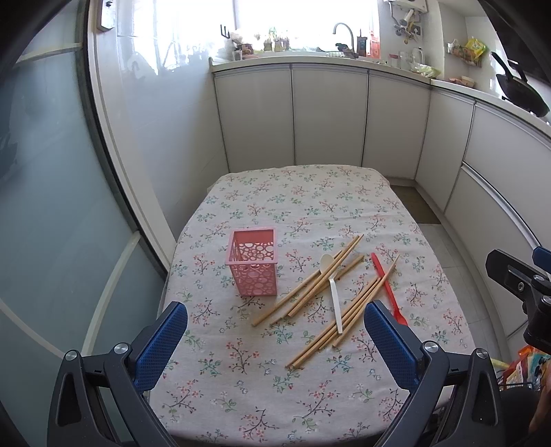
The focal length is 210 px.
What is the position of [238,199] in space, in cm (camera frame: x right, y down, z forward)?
(-11.4, -12.5, 61.8)

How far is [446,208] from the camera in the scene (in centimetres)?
86.4

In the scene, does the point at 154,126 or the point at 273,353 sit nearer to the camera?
the point at 273,353

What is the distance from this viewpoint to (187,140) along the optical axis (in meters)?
0.715

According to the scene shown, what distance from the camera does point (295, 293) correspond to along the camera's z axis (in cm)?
37.7

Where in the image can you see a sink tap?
(352, 41)

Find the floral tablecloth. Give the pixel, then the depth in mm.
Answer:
(303, 192), 625 mm

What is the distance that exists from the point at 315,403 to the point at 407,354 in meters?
0.259

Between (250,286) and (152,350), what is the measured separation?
0.959 ft

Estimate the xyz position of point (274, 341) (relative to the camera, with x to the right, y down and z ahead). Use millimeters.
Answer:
(-3, 161, 316)

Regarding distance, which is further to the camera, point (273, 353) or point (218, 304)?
point (218, 304)

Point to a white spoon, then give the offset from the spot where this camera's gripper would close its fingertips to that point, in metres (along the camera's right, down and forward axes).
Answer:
(331,289), offset (0.098, 0.050, 0.235)

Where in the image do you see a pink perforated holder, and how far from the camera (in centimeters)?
(253, 262), 30.7 centimeters

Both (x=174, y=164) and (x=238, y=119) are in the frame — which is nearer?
(x=174, y=164)

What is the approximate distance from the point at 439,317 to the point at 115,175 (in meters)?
0.629

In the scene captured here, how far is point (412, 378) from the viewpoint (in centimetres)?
5.4

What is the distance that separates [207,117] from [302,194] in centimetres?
66.7

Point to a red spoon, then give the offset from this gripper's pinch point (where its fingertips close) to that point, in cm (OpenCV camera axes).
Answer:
(387, 287), offset (21.1, 5.3, 23.0)

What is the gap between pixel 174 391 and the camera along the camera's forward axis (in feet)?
0.800

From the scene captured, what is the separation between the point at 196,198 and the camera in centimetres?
83.6

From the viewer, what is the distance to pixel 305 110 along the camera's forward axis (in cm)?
96.1

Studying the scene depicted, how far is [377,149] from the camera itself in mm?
1065

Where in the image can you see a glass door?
(45,213)
